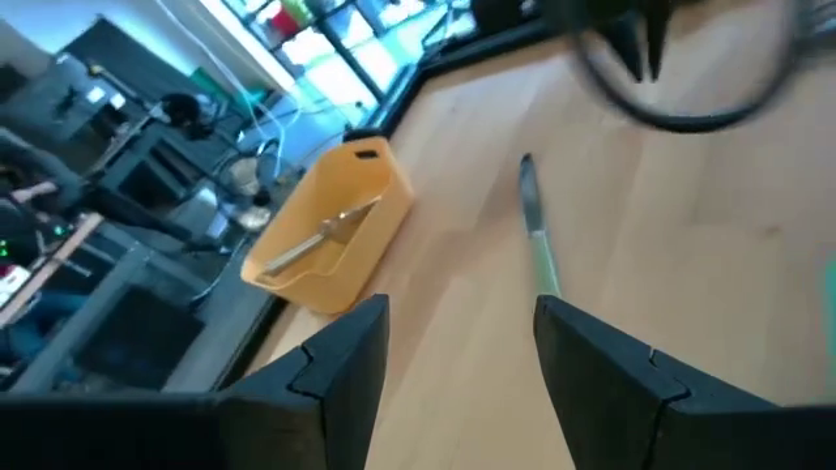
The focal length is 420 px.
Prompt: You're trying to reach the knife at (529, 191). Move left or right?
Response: Right

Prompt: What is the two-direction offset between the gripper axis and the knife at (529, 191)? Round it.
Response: 9 centimeters right and 4 centimeters down

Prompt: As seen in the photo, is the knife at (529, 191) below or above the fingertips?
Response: Above

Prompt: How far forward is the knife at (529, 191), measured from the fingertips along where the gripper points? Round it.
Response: 30 centimeters

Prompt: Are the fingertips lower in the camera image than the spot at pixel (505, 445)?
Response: No

